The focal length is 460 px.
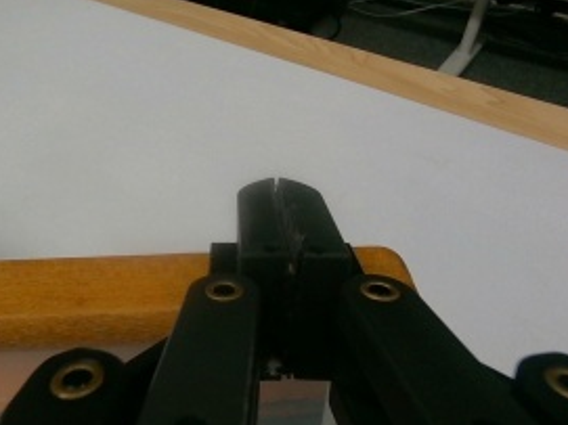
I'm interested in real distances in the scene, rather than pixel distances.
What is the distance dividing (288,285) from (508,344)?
0.644 ft

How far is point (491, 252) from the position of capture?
0.909 feet

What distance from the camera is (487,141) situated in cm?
34.9

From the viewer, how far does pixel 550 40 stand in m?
1.933

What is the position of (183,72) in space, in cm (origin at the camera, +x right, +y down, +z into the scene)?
(-9.0, -12.6, 39.8)

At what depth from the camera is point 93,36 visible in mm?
437

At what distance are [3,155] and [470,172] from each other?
1.087 ft

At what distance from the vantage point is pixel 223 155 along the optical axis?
0.323 m

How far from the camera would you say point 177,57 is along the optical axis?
415 millimetres

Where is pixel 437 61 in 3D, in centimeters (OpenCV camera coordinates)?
(57.1, -57.2, 177.8)

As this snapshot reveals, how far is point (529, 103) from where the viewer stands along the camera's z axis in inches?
16.43

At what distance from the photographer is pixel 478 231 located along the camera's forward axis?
288 mm

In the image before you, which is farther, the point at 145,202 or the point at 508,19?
the point at 508,19

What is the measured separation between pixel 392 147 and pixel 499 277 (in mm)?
116

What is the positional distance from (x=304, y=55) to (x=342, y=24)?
164.9cm

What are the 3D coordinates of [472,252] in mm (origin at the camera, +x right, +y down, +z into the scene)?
(107, 23, 276)

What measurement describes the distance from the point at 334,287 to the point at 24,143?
0.322 metres

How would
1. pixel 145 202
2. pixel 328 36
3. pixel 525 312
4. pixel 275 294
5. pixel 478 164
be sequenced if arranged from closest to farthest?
1. pixel 275 294
2. pixel 525 312
3. pixel 145 202
4. pixel 478 164
5. pixel 328 36

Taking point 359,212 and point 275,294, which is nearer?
point 275,294

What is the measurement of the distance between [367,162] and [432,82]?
0.159 m

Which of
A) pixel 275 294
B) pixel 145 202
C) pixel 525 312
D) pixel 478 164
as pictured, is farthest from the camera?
pixel 478 164

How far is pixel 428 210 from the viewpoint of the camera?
0.297m

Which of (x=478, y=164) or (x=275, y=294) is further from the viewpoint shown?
(x=478, y=164)
